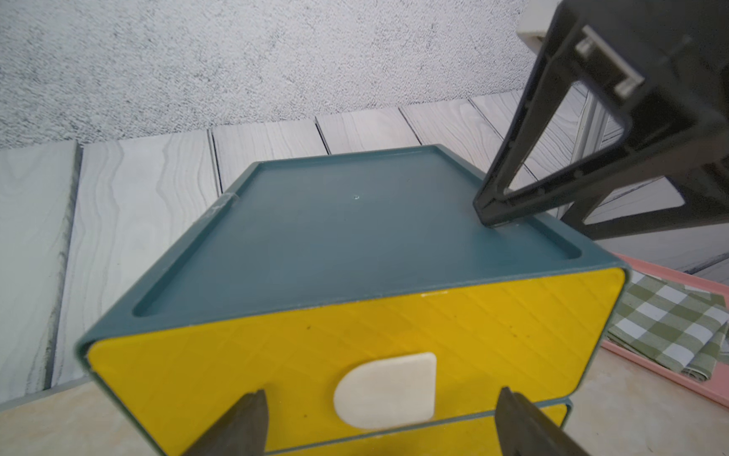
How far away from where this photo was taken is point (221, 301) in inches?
3.98

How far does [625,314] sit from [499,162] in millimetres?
374

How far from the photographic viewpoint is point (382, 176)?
0.206 m

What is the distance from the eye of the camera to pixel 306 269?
0.365 feet

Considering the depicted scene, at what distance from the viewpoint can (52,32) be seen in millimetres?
276

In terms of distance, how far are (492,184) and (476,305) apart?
5.2cm

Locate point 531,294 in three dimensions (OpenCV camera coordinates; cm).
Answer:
(6.1, 2.3, 9.9)

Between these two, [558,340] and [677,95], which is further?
[558,340]

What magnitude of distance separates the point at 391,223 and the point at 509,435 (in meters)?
0.091

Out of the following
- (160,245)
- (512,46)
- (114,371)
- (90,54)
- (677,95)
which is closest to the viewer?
(677,95)

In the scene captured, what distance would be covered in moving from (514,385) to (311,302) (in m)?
0.098

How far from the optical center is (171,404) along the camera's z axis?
0.102 metres

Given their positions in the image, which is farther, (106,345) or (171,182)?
(171,182)

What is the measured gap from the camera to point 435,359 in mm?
102

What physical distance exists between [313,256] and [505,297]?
0.076m

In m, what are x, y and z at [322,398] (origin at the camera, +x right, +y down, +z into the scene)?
(-0.017, 0.064, 0.110)

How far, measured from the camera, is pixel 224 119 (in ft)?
1.162

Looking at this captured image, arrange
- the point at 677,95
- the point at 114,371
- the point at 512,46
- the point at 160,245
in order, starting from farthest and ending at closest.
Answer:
the point at 512,46 → the point at 160,245 → the point at 114,371 → the point at 677,95

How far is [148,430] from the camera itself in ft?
0.348

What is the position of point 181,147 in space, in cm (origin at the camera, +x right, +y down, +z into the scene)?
(-21.7, -8.9, 34.6)

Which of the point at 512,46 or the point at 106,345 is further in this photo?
the point at 512,46

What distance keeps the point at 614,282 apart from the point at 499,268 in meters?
0.043

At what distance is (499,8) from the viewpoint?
0.408m
